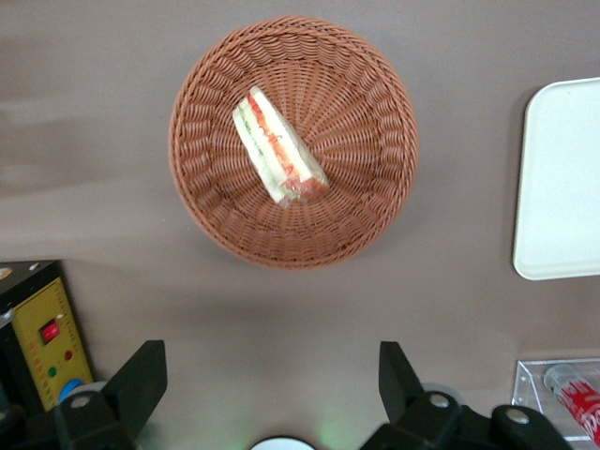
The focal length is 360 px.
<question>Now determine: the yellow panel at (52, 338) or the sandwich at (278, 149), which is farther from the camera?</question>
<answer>the yellow panel</answer>
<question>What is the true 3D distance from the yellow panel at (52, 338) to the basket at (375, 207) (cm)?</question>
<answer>around 48.6 centimeters</answer>
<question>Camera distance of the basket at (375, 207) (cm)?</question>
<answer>around 45.9 centimeters</answer>
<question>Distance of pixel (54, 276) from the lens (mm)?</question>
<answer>around 529 millimeters</answer>
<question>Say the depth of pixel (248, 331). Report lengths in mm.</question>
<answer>around 574 millimeters</answer>
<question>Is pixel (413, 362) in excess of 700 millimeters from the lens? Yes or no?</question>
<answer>no</answer>
